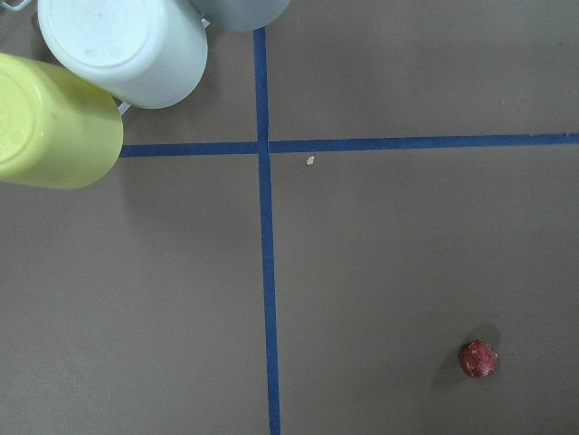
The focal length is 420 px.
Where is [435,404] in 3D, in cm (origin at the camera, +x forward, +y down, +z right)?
(38.7, 17.0, 13.4)

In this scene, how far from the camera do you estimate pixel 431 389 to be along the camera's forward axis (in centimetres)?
38.5

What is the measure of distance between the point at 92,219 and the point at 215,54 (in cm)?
16.8

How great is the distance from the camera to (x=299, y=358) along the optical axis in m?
0.373

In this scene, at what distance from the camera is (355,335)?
0.374m

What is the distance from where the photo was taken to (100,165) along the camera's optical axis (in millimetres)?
250

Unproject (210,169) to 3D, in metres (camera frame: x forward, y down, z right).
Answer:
(0.349, -0.042, -0.066)

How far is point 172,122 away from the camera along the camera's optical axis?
34.3cm

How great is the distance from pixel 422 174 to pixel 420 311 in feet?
0.398

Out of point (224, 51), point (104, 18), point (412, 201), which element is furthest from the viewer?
point (412, 201)

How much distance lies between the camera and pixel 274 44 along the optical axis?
342 millimetres

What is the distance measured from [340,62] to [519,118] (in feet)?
0.536

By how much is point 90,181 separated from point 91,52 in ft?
0.303

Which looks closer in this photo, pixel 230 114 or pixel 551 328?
pixel 230 114

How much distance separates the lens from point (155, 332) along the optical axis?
0.360 meters

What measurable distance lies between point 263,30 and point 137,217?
18.4cm

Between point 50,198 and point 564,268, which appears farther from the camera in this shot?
point 564,268

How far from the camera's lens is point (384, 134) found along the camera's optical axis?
0.356 m

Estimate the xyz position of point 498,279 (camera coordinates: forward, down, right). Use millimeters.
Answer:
(378, 53, 187)

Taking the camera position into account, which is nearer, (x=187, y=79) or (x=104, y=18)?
(x=104, y=18)

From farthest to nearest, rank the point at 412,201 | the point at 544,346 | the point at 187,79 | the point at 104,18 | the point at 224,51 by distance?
the point at 544,346
the point at 412,201
the point at 224,51
the point at 187,79
the point at 104,18

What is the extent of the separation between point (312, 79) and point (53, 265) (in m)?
0.264

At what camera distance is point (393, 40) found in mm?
348
